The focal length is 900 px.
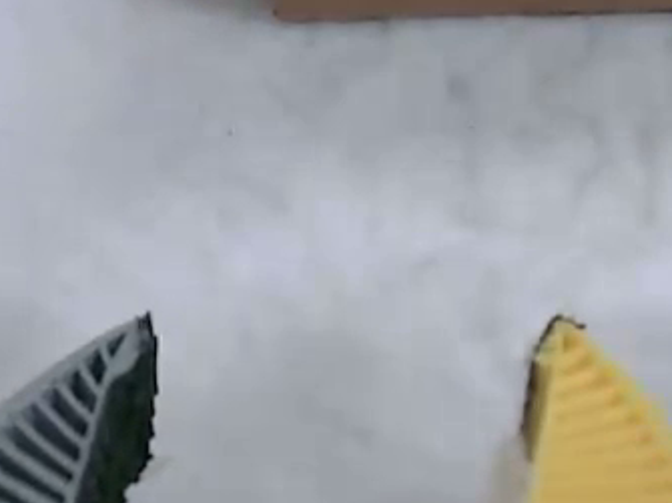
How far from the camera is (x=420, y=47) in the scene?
183 mm

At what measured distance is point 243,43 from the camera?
0.185 meters

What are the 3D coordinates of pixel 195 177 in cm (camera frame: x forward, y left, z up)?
(17.6, 2.7, 1.4)

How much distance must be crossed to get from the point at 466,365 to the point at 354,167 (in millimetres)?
42

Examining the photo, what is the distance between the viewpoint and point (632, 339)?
16.3 centimetres

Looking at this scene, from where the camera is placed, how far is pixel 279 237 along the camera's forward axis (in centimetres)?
17.1

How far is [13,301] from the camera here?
169mm

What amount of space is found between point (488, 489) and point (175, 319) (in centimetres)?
6.1

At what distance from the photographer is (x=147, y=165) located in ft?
0.580

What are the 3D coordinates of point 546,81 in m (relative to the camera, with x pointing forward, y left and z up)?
(0.179, -0.040, 0.033)

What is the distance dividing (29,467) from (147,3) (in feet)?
0.402

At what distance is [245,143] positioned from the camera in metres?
0.177

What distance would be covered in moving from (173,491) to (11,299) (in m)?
0.048

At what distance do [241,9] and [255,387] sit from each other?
7.9 centimetres

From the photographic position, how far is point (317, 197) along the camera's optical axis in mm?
173

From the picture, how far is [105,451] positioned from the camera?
0.101 metres

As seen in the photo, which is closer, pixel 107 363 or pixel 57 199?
pixel 107 363

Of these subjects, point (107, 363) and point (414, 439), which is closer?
point (107, 363)

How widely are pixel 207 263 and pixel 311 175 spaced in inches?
1.04

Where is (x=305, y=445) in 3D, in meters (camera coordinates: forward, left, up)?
(0.160, 0.005, -0.033)

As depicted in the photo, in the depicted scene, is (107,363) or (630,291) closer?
(107,363)
